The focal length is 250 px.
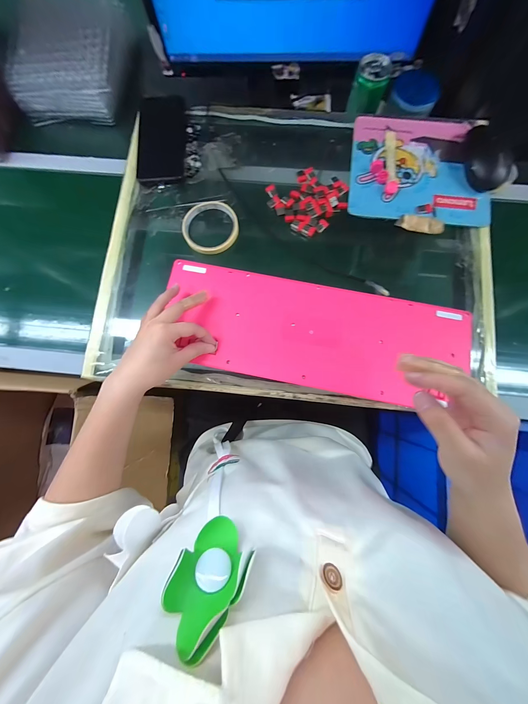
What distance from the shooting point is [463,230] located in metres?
0.392

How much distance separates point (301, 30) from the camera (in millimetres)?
454

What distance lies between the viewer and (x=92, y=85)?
0.501 metres

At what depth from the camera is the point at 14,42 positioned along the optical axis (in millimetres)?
501

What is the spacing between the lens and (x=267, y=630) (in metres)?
0.137

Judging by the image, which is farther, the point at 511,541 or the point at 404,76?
the point at 404,76

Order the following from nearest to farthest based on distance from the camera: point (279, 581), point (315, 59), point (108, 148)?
point (279, 581), point (315, 59), point (108, 148)

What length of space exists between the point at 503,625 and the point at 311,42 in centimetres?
82.8

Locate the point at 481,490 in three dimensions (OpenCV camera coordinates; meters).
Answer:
(0.164, 0.105, 0.187)

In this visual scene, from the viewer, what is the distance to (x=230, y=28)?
17.89 inches

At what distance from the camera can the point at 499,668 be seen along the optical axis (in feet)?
0.479

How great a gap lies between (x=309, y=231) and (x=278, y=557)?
1.340ft

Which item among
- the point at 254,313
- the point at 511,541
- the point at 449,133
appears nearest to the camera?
the point at 511,541

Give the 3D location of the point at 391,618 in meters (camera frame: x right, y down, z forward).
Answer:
(0.081, 0.170, 0.158)

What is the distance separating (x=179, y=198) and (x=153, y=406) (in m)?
0.400

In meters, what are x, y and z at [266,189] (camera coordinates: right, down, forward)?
(0.003, -0.268, 0.408)

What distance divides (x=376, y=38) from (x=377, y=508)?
2.455 ft

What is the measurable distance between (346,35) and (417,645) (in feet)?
2.659

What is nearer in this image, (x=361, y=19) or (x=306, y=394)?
(x=306, y=394)

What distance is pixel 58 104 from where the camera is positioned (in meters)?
0.531

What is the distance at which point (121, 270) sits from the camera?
1.316 feet

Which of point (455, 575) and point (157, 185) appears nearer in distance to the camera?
point (455, 575)

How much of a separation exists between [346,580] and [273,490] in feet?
0.281
